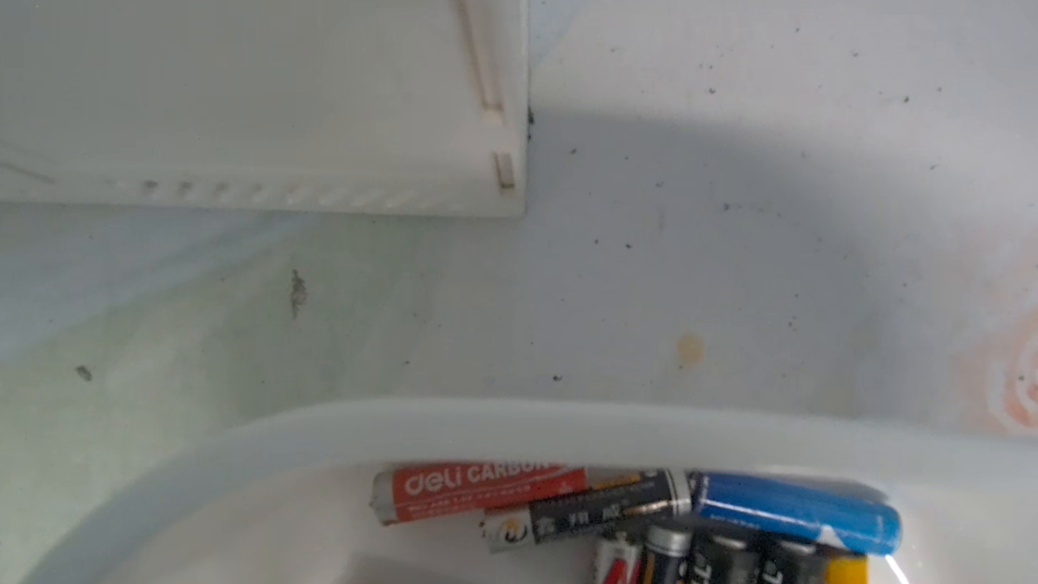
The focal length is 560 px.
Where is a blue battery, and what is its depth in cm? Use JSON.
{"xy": [850, 522], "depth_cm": 11.2}
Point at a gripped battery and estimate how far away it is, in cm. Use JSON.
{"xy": [618, 553], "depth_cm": 11.2}
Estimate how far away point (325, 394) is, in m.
0.115
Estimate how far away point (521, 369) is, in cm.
11.6
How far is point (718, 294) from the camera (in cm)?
11.8
